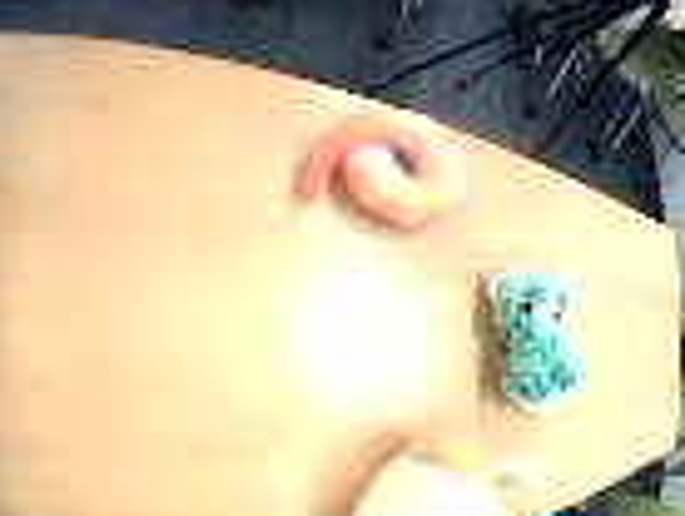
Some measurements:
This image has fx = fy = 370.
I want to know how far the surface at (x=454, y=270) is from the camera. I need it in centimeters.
36.2 centimeters or so.
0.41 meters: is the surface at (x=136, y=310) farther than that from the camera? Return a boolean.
false
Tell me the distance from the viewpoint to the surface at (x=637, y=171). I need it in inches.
About 77.9 inches.
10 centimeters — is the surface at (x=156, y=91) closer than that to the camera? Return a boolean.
false
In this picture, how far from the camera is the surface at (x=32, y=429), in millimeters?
The depth is 197 millimeters.
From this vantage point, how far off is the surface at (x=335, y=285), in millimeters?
I'd say 310 millimeters.
